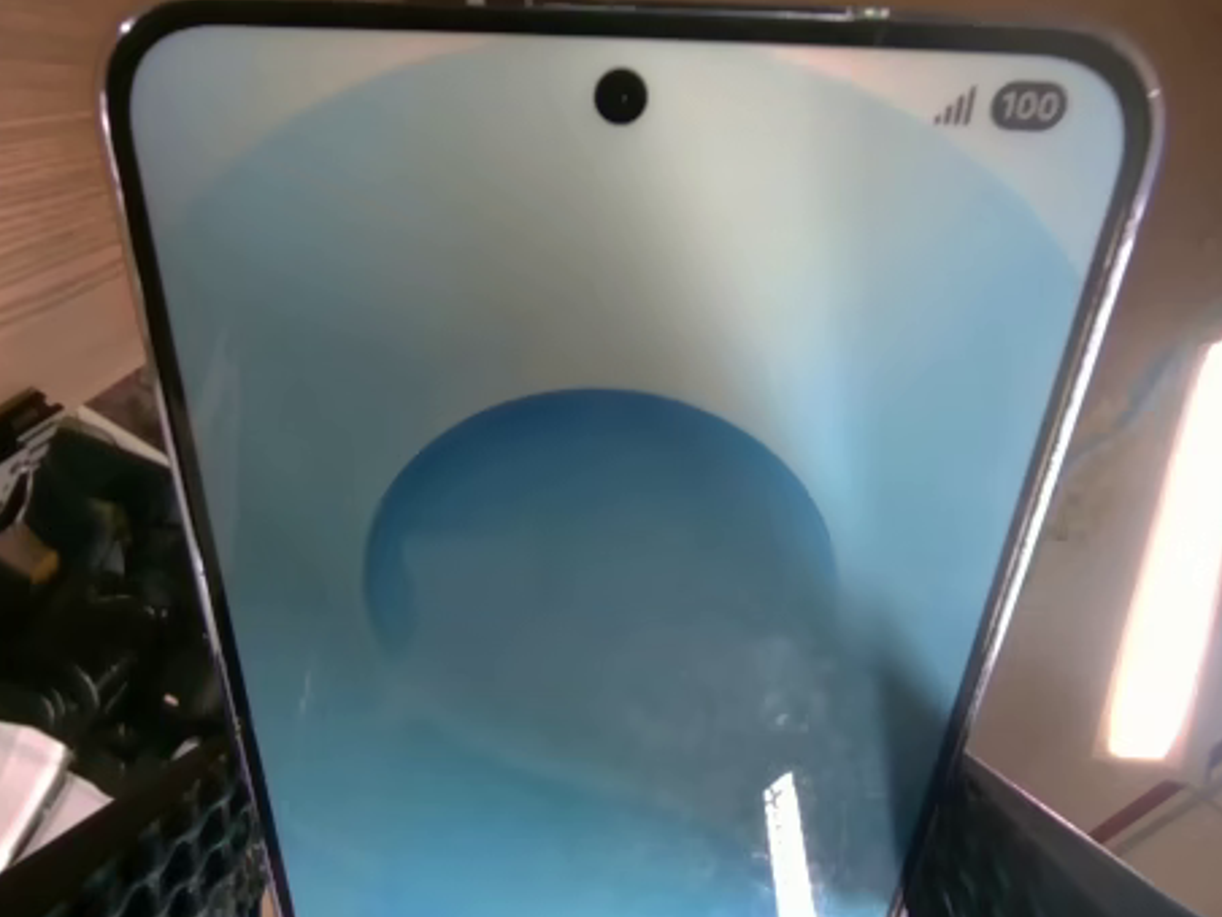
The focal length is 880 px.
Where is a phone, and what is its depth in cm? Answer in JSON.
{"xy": [625, 277], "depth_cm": 6.2}
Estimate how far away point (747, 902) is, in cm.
9.2
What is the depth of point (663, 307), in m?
0.06
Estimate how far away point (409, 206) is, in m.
0.06
